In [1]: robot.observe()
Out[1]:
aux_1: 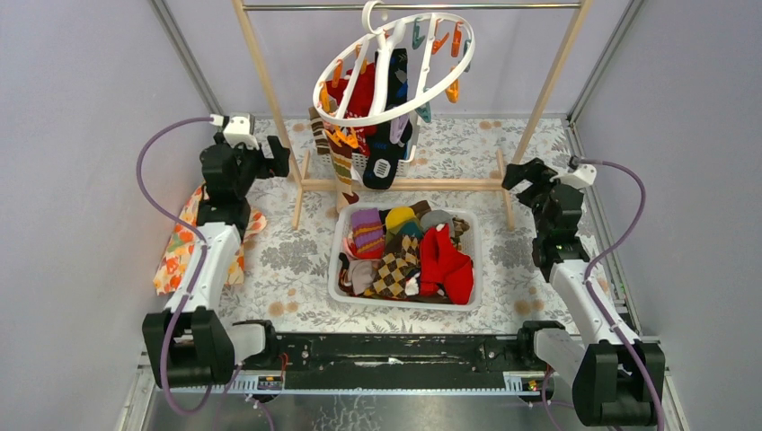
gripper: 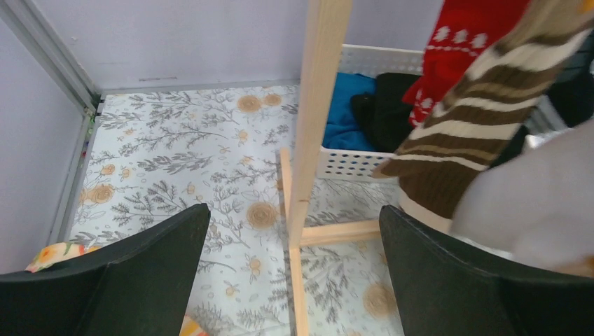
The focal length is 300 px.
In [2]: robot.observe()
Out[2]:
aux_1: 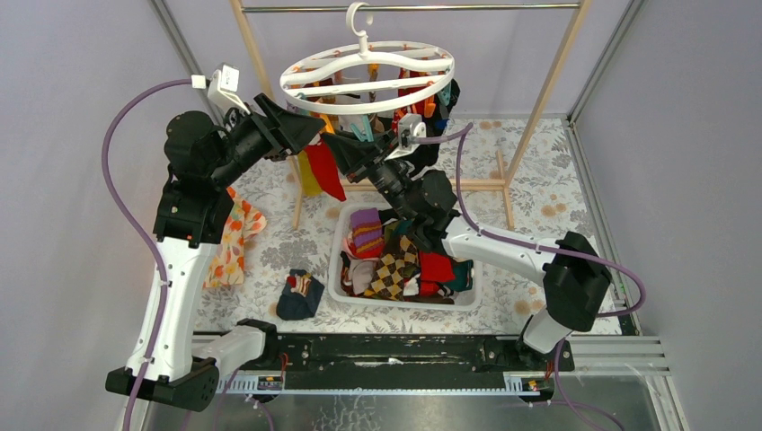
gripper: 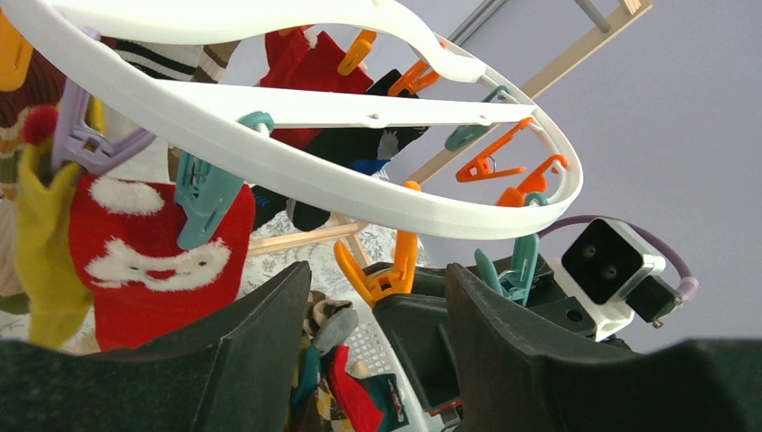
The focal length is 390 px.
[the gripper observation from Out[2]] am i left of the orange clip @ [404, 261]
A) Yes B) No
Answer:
A)
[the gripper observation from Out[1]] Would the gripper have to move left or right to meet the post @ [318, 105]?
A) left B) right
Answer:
B)
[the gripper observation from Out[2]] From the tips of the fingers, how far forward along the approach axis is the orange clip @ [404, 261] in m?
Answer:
0.020 metres.
